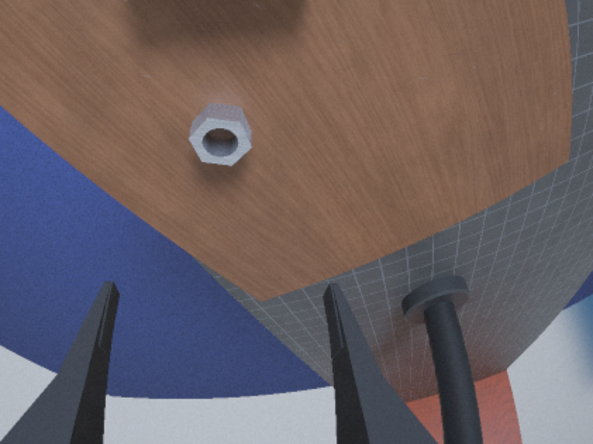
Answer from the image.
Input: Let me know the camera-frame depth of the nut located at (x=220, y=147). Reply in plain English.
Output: From the viewpoint of this photo, the nut located at (x=220, y=147) is 203 mm away.
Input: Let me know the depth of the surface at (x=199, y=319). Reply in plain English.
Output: From the viewpoint of this photo, the surface at (x=199, y=319) is 2200 mm away.
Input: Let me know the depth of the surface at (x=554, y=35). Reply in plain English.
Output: From the viewpoint of this photo, the surface at (x=554, y=35) is 169 mm away.
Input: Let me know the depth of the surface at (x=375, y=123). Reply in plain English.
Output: From the viewpoint of this photo, the surface at (x=375, y=123) is 212 mm away.
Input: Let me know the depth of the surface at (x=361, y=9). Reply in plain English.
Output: From the viewpoint of this photo, the surface at (x=361, y=9) is 154 mm away.
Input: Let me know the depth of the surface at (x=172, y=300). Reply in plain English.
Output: From the viewpoint of this photo, the surface at (x=172, y=300) is 1979 mm away.
